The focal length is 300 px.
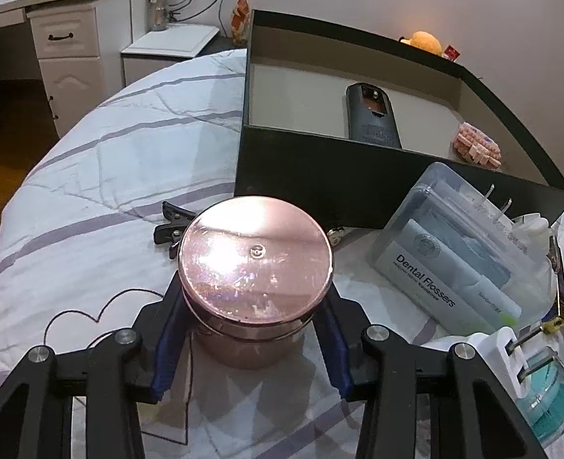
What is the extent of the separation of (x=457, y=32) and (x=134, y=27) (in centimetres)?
145.3

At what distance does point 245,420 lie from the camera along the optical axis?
9.8cm

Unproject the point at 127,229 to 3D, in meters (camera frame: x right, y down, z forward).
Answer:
(-0.075, 0.001, 0.135)

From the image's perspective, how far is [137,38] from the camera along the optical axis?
37.21 inches

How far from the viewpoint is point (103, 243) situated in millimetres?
127

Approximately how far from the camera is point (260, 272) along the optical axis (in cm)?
8.6

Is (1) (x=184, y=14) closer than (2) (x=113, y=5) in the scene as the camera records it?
No

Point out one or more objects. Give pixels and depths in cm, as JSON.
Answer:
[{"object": "black box", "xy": [353, 183], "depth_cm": 14.3}, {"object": "pink metal tin", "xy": [254, 278], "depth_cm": 8.5}, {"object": "striped quilt", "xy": [116, 179], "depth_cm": 15.2}]

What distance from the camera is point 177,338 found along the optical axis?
0.291 feet

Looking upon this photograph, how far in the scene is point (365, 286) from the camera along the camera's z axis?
0.147 meters

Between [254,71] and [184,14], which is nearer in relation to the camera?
[254,71]

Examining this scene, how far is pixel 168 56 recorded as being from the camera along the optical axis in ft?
2.946

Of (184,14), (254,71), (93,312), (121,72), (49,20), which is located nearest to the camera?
(93,312)

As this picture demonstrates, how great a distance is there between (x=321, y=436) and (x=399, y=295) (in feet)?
0.262

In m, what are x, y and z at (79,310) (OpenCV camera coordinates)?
(-0.084, 0.037, 0.105)

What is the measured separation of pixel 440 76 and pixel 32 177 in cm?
43.3

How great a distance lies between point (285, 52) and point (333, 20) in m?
1.102

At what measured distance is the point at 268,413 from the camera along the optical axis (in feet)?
0.332
